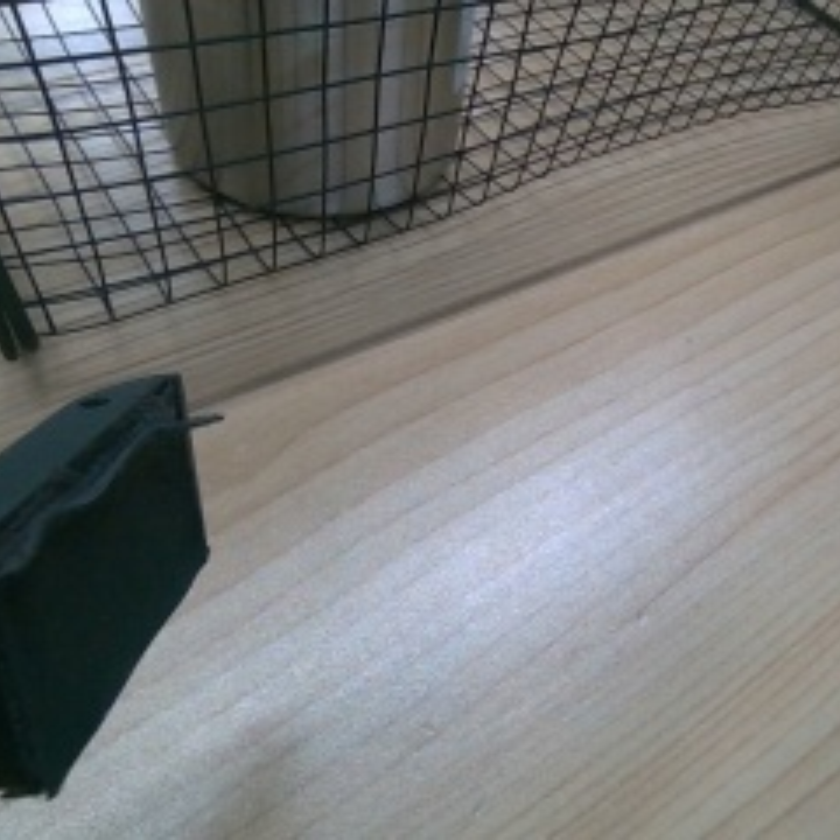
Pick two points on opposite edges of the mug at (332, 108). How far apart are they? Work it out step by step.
Real span ≈ 7.8 cm
Endpoints: (162, 108), (460, 108)
Span in the image = 460 - 162 = 298 px
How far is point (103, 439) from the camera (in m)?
0.075
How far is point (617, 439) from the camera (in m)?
0.186
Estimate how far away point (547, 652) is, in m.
0.152
